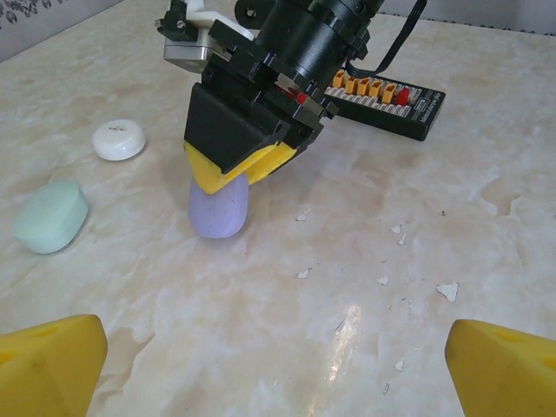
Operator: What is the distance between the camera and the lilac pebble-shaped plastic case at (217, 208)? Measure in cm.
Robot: 24.1 cm
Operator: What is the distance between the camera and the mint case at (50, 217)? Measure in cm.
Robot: 24.8 cm
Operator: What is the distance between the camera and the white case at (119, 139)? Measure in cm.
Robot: 31.4 cm
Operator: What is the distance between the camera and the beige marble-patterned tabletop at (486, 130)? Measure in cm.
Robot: 33.6 cm
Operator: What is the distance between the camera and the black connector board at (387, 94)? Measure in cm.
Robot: 34.4 cm
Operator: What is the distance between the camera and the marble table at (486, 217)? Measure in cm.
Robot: 26.5 cm
